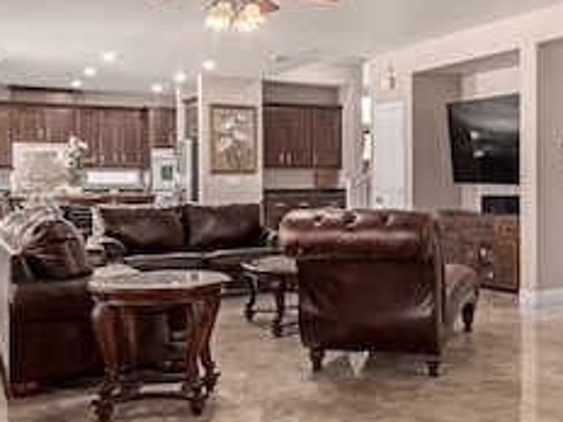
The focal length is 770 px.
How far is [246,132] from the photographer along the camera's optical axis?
426 inches

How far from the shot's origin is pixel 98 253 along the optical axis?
661cm

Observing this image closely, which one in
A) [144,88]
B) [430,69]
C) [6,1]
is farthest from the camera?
[144,88]

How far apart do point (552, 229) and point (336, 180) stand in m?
5.34

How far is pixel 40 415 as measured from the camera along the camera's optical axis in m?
4.15

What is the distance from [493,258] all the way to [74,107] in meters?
7.85

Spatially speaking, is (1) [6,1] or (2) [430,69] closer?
(1) [6,1]

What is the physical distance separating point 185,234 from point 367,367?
3.34 m

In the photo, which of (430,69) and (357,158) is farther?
(357,158)

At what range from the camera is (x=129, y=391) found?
4.17 meters

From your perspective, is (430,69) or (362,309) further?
(430,69)

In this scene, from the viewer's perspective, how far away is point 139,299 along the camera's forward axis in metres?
3.99

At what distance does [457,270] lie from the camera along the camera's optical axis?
203 inches

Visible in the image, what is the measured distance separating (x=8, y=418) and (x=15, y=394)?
380mm

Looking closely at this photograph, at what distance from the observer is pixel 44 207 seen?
684 centimetres

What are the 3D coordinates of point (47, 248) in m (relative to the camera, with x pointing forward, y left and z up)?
(4.59, 1.22, -0.19)

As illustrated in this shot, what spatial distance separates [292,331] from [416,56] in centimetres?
380

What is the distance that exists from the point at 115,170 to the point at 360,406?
32.6ft

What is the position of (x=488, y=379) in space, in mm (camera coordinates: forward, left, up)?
(4337, -1198, -976)

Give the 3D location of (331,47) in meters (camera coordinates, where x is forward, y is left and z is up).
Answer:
(8.63, -0.58, 1.84)

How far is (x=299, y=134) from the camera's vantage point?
11.3 m

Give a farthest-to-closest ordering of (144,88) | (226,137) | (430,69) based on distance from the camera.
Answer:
(144,88) > (226,137) > (430,69)

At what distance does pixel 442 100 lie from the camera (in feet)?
28.2
